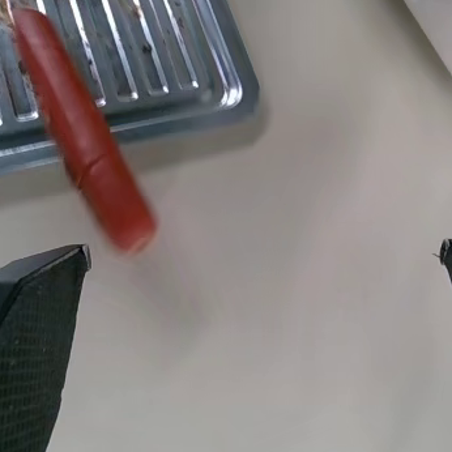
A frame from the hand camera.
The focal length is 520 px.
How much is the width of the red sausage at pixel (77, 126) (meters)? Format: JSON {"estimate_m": 0.016}
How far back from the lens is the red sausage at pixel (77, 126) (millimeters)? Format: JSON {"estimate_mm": 162}
